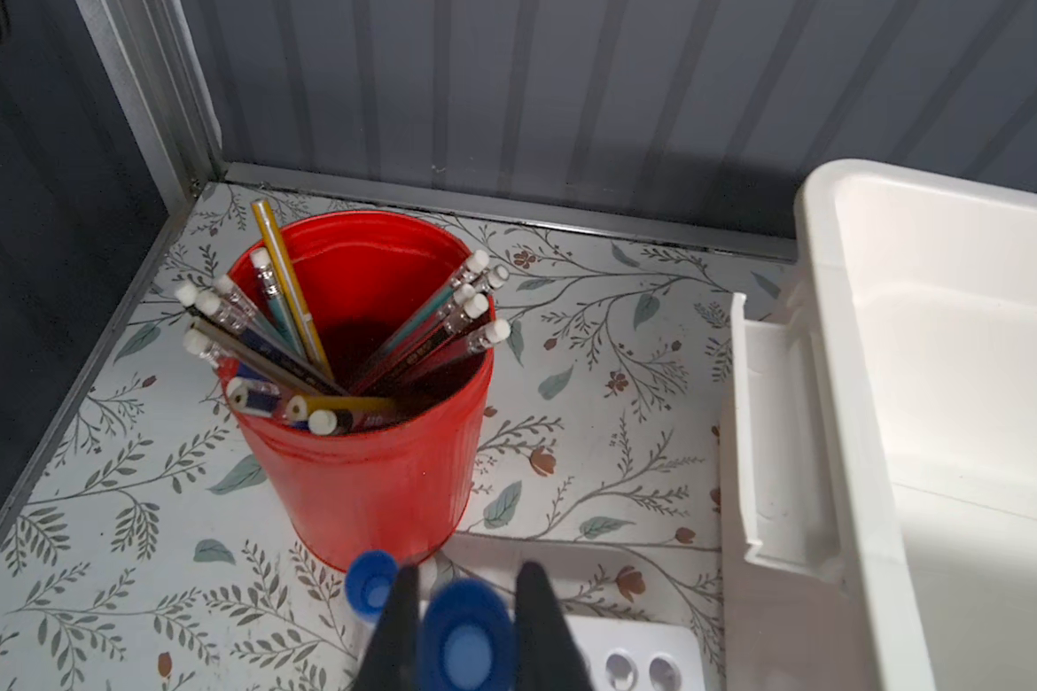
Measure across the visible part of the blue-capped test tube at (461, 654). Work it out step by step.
Real size ≈ 1.2 cm
Edge pixels: (420, 654), (514, 656)
Size in pixels = √((514 − 420)² + (656 − 654)²) = 94 px
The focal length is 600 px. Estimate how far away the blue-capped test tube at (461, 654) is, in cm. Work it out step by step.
Distance = focal length × real size / size in pixels = 600 × 1.2 / 94 = 7.7 cm
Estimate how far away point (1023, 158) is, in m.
0.423
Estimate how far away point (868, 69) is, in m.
0.393
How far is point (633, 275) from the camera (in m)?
0.444
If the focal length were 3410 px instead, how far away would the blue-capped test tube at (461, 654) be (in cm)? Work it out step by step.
Distance = focal length × real size / size in pixels = 3410 × 1.2 / 94 = 43.5 cm
